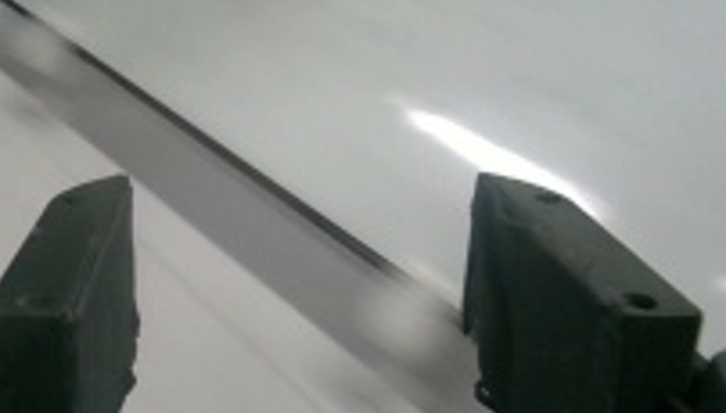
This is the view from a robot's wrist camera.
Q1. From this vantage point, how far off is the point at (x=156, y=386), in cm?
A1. Around 20.1 centimeters.

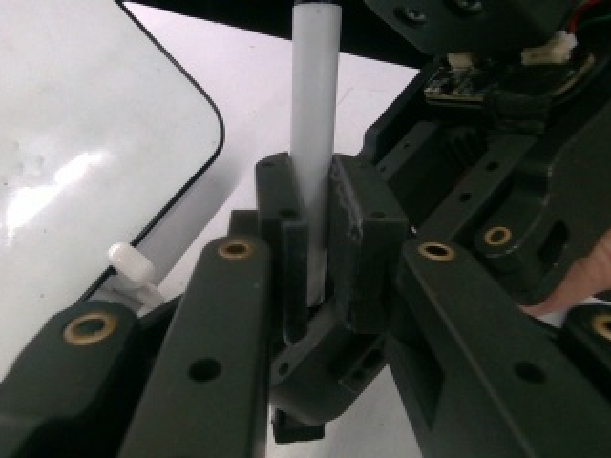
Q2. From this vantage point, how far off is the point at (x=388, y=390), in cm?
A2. Around 18.9 centimeters.

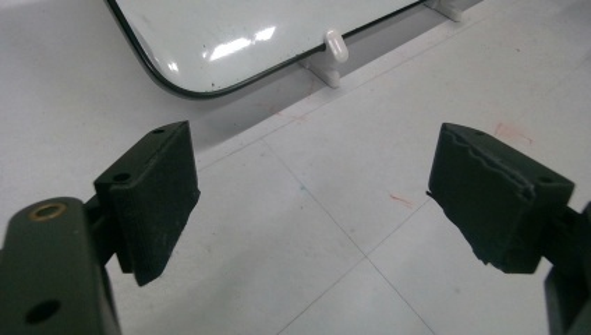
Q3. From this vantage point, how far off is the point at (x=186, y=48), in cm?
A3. Around 15.6 centimeters.

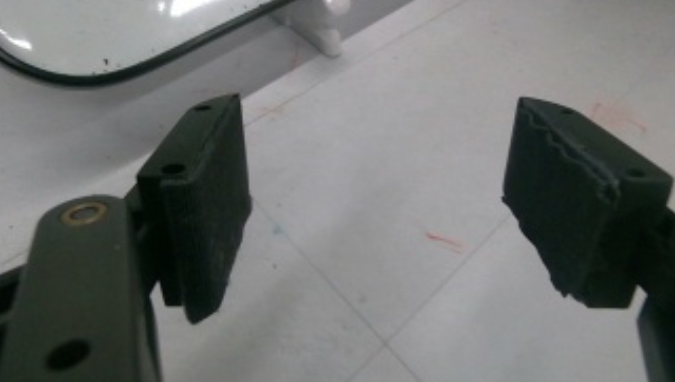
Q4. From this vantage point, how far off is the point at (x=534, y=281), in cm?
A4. Around 15.8 centimeters.

